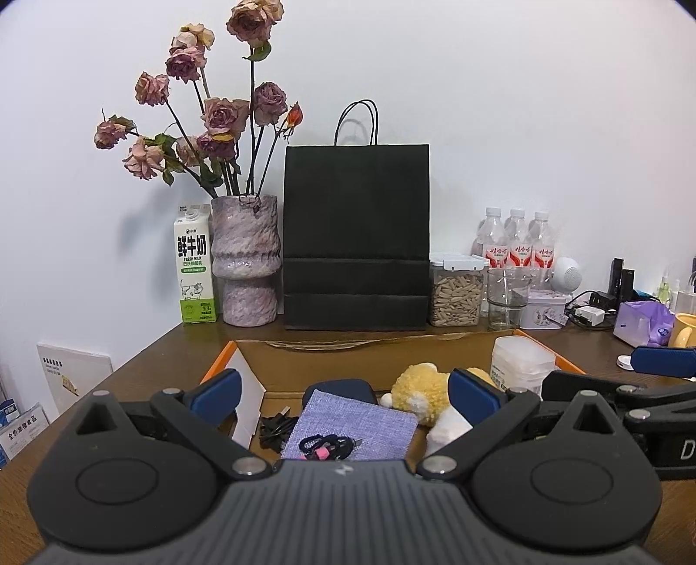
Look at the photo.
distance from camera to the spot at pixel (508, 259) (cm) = 61.2
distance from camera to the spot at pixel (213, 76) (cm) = 59.1
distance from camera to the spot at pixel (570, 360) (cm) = 41.3
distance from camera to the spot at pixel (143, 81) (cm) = 39.7
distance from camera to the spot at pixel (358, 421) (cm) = 25.5
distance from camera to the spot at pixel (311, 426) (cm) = 25.8
